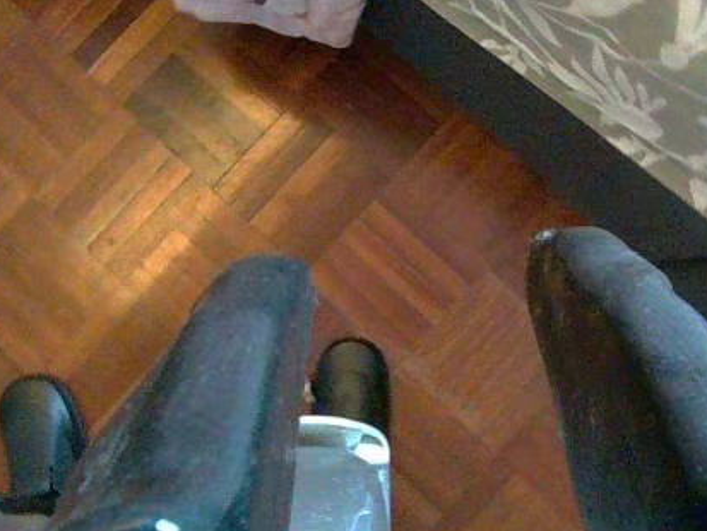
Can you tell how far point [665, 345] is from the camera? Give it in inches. Relative to the camera, point [665, 345] sits at a depth of 2.5 in.
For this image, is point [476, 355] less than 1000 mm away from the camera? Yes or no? Yes
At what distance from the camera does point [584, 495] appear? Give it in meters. Relative to the camera, point [584, 495] sits at a depth of 0.077 m.
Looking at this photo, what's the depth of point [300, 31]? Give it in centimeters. The distance between the lens and point [300, 31] is 58.7 cm.
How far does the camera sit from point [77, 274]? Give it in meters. The camera is separated from point [77, 274] by 0.696 m.
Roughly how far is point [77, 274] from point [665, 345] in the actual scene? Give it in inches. Point [77, 274] and point [665, 345] sit about 27.6 in from each other.
